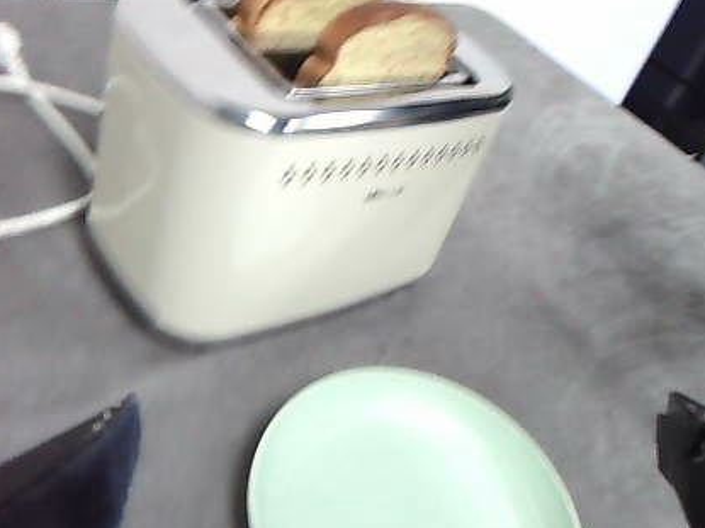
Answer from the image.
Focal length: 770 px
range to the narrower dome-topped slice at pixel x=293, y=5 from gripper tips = 369 millimeters
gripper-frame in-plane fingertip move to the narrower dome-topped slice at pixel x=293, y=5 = 64 millimeters to the left, 56 millimeters up
